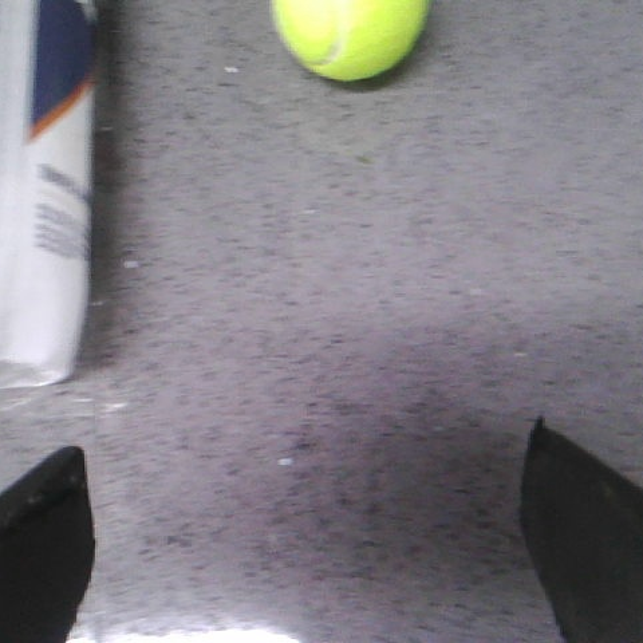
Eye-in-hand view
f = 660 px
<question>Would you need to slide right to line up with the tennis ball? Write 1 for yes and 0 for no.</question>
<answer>1</answer>
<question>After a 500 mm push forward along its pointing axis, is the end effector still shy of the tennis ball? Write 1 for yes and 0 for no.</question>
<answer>0</answer>
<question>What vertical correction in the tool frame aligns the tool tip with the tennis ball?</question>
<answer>78 mm up</answer>
